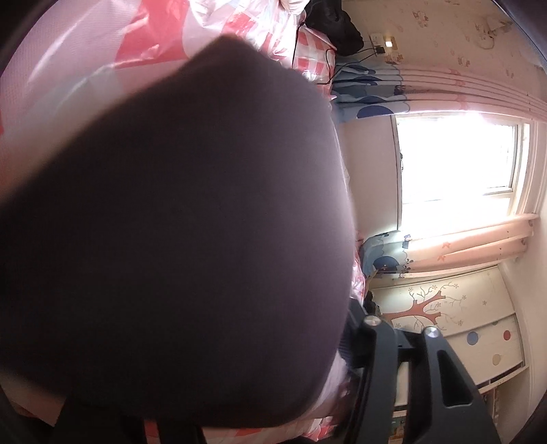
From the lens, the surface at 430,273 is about 1.47 m away.
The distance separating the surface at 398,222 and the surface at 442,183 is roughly 0.49 m.
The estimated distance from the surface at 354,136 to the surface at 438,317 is 1.67 m.
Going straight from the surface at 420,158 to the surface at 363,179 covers 0.48 m.
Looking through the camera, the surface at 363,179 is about 1.30 m away.
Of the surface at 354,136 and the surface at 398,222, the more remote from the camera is the surface at 398,222.
